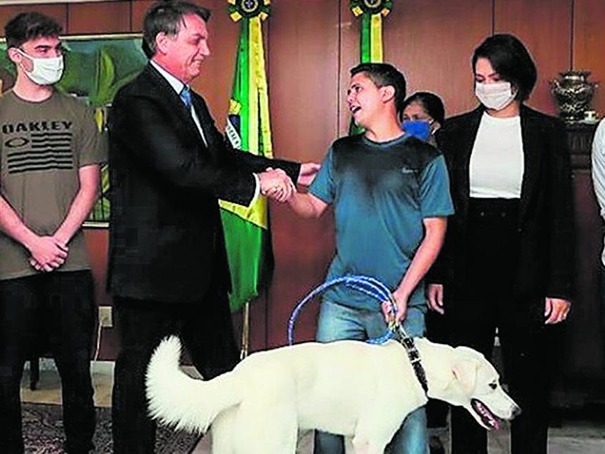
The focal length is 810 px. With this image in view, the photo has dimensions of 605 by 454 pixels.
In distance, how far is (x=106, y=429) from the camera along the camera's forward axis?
326 centimetres

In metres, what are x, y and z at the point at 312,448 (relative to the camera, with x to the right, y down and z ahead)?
(0.04, 0.82, 3.02)

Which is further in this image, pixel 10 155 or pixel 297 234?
pixel 297 234

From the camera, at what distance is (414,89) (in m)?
4.00

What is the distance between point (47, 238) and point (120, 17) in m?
2.03

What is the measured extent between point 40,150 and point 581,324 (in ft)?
7.08

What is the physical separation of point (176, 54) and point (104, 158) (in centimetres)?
68

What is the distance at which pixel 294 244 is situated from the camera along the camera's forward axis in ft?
13.6

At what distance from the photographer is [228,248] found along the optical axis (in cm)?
380

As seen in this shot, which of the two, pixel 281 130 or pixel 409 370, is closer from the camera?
pixel 409 370

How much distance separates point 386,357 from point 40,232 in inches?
46.8

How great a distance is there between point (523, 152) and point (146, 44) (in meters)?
1.09

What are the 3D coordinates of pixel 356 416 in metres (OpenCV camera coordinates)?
(0.13, 0.44, 1.91)

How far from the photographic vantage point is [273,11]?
13.3 ft

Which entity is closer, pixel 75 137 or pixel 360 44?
pixel 75 137

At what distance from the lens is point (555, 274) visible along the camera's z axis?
92.8 inches

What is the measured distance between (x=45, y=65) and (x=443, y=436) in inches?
80.2

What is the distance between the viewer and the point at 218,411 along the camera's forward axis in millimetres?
1773

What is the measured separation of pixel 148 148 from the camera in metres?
1.99

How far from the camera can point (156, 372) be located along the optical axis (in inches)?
70.2

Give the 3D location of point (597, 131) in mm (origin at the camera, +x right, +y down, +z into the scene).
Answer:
(884, -287, 2474)

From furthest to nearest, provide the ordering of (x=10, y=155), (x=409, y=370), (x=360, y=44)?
(x=360, y=44)
(x=10, y=155)
(x=409, y=370)

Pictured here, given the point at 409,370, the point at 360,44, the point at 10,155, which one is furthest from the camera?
the point at 360,44
